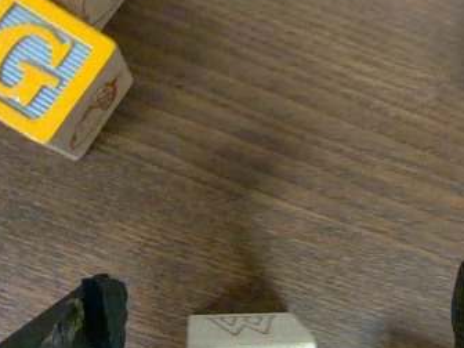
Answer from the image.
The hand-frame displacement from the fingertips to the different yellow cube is 5.8 cm left, 4.0 cm up and 3.5 cm forward.
